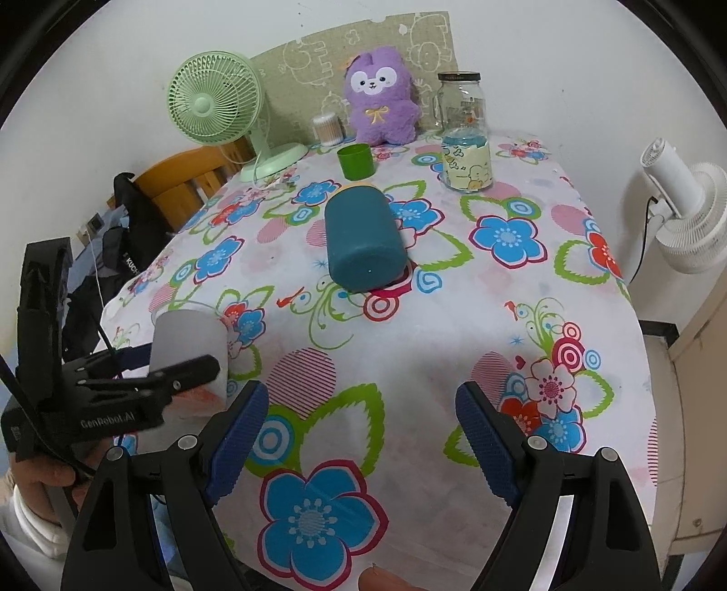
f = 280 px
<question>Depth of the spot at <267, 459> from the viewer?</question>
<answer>approx. 16.8 cm</answer>
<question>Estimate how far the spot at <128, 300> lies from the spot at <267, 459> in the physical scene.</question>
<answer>approx. 42.6 cm</answer>
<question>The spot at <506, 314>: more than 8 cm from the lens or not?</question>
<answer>yes</answer>
